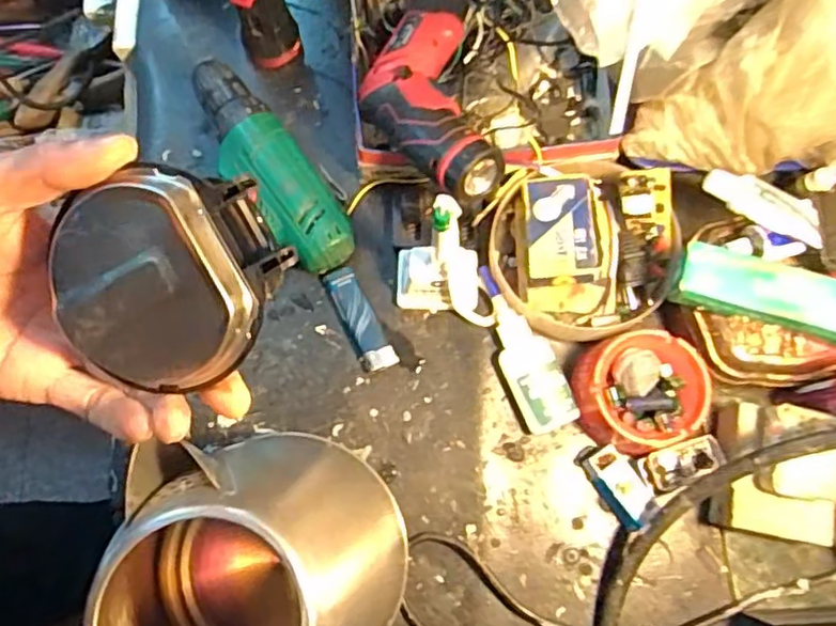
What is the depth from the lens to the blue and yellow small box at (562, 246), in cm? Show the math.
Edges: (560, 177), (566, 312)
Actual size across the view: about 9.6 cm
Size in pixels = sqrt((566 - 560)^2 + (312 - 177)^2) = 135 px
Focal length: about 680 px
Depth = focal length * actual size / size in pixels = 680 * 9.6 / 135 = 48.4 cm
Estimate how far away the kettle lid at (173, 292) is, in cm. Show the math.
Edges: (48, 263), (297, 263)
Actual size across the view: about 9.5 cm
Size in pixels = 297 - 48 = 249 px
Depth = focal length * actual size / size in pixels = 680 * 9.5 / 249 = 25.9 cm
